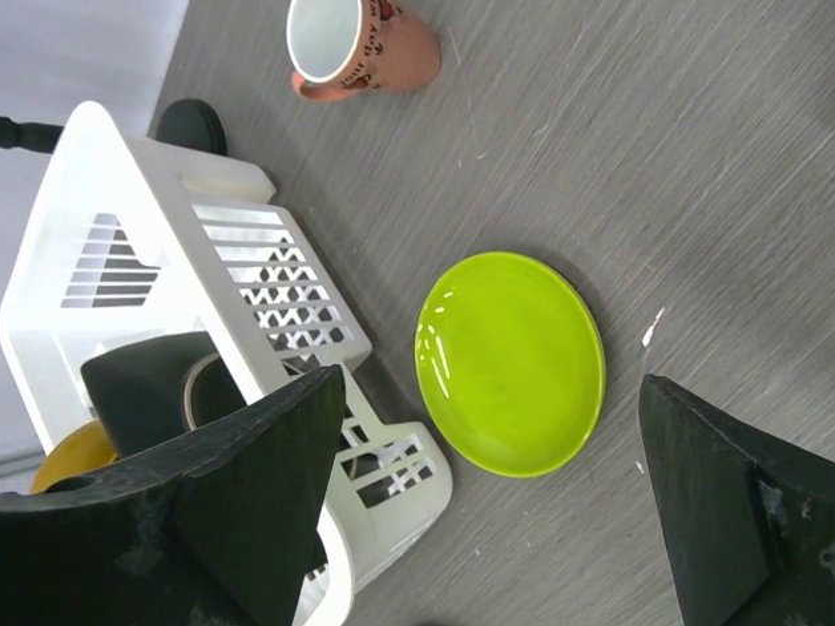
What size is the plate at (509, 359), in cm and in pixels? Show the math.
Physical size ~ 15.2 cm
Edge pixels: (509, 253), (509, 476)
Apparent size = 476 - 253 = 223 px
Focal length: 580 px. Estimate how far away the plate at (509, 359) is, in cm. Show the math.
Distance = focal length * physical size / apparent size = 580 * 15.2 / 223 = 39.5 cm
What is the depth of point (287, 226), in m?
0.48
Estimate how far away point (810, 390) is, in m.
0.31
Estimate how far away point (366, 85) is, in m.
0.37
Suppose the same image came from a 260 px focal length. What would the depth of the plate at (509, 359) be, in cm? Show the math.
Distance = focal length * physical size / apparent size = 260 * 15.2 / 223 = 17.7 cm
